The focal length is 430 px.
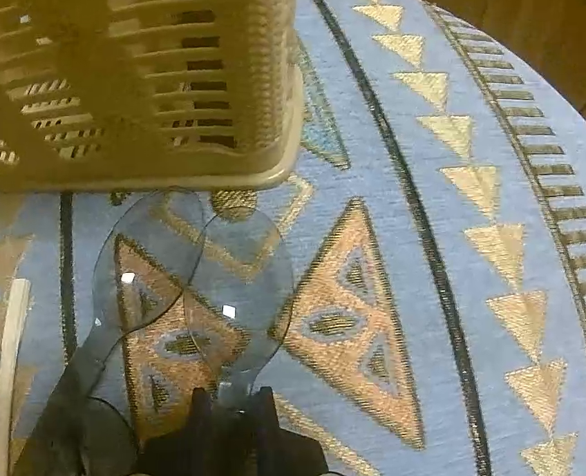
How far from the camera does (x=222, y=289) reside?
0.461ft

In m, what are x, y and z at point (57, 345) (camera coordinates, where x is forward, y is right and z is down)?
(0.130, -0.083, 0.036)

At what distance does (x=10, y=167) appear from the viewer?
14.2cm

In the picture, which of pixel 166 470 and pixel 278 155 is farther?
pixel 278 155

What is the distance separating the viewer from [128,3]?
0.269ft

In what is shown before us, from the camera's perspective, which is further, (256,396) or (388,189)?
(388,189)

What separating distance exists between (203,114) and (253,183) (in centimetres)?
3.7

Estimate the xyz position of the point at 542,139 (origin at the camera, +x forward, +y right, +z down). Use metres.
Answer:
(0.174, 0.119, -0.051)

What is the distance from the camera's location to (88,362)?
0.128 m

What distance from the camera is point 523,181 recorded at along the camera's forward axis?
16.4cm

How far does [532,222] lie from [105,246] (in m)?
0.168

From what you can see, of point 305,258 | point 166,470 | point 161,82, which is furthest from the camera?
point 305,258

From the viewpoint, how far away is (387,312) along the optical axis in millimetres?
139

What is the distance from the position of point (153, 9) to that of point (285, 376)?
11.1cm

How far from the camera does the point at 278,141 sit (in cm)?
14.2

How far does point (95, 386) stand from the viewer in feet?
0.410

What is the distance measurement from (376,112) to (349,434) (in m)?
0.126

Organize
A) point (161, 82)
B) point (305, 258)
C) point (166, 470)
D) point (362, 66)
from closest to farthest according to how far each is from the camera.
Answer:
point (166, 470), point (161, 82), point (305, 258), point (362, 66)

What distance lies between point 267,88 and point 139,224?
71 mm

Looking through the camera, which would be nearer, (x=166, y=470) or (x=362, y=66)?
(x=166, y=470)

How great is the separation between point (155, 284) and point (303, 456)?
8.1cm

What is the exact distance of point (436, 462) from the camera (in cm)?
11.9

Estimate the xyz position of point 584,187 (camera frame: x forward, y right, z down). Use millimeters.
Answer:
(165, 137, -29)
